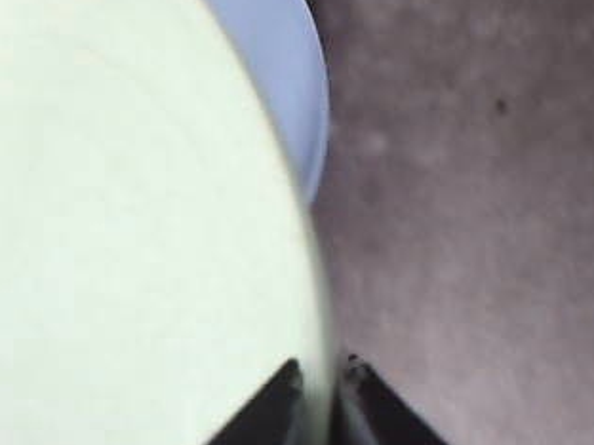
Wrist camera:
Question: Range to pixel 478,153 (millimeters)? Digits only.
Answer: 350

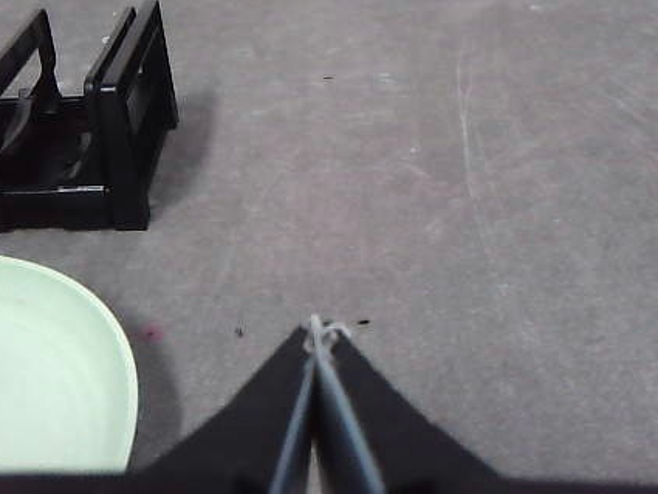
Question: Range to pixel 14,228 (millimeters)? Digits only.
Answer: 352

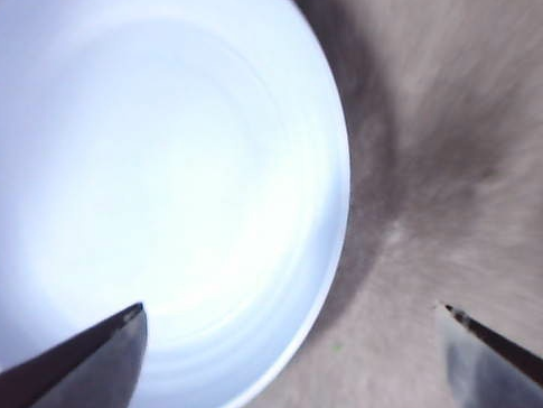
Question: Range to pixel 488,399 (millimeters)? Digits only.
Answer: 105

